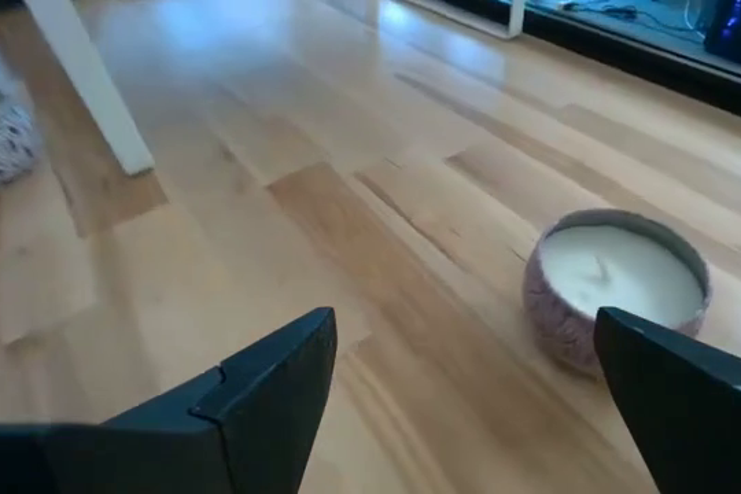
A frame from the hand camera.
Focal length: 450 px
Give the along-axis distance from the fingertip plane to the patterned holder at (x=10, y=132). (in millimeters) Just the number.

149

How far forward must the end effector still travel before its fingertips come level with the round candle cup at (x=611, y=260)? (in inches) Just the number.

2.2

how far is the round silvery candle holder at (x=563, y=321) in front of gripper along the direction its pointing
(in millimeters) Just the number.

32

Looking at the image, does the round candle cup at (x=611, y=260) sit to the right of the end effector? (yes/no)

yes

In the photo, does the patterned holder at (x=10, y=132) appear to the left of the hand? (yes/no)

yes

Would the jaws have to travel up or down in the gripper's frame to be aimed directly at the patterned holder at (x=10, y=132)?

up

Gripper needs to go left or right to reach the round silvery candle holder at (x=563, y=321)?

right

